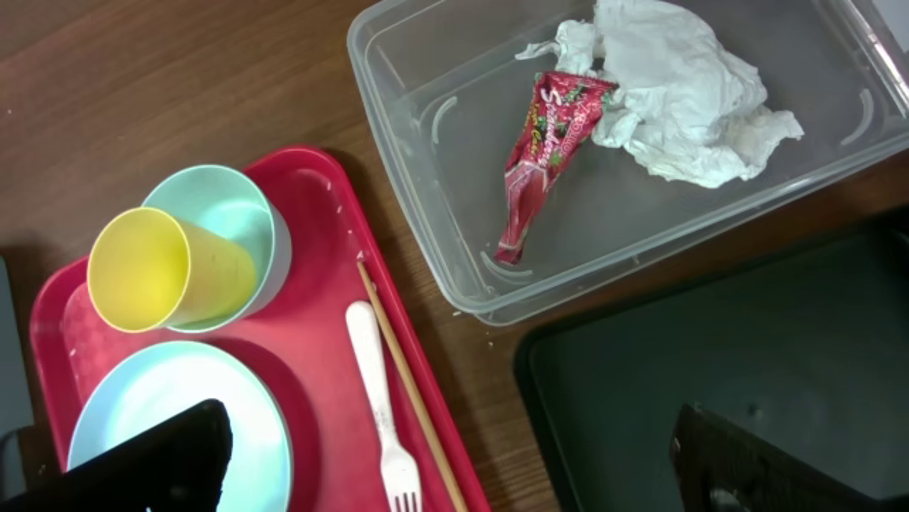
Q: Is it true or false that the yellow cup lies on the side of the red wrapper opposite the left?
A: false
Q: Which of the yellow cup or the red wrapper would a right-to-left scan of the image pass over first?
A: the red wrapper
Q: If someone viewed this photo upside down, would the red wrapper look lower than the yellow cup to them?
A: yes
